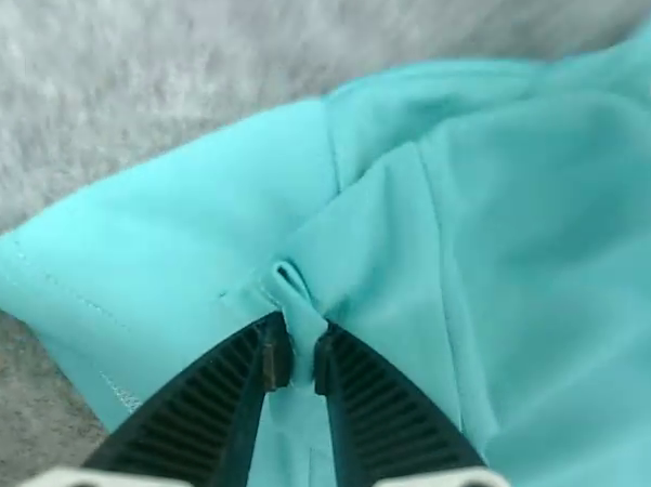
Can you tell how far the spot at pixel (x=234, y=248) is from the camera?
approximately 12.6cm

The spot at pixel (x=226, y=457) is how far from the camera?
approximately 8.3cm

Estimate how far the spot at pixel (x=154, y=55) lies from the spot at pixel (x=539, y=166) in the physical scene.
approximately 9.2cm

